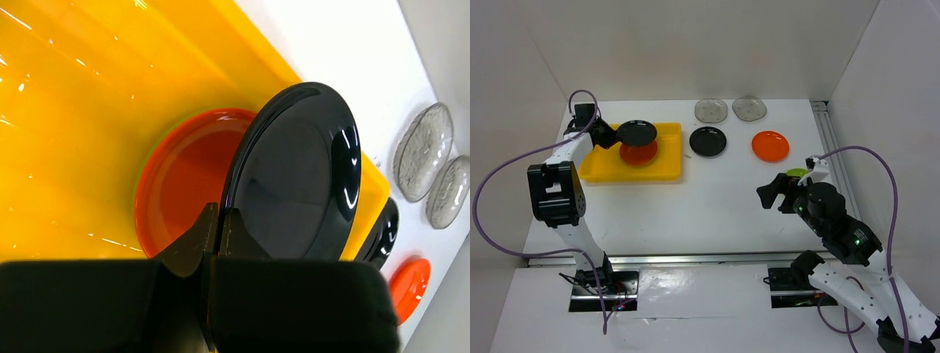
How far do you reckon point (20, 169) is from the black plate near (294, 177)? Give it in inches. Reply in plain English.
Best guess: 6.8in.

Is the distance from the camera to the orange plate near (180, 184) greater than the distance to the black plate near (294, 177)?
yes

Report the depth value at point (14, 252). Give it in inches. Reply in plain English.
Approximately 7.4in.

Which one is more distant from the lens: point (20, 169) or point (275, 282)? Reply in plain English.
Point (20, 169) is the farther one.

Give me the depth of point (33, 115). Give it in inches. Reply in plain English.
6.7in or so.

